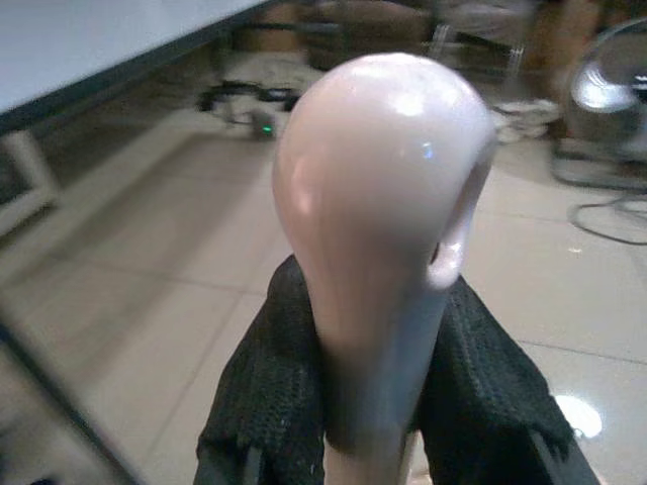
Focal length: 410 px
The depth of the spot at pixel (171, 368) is 87.1 cm.
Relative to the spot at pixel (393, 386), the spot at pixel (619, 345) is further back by 81.2 cm.
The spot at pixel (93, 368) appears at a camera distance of 87.5 cm.
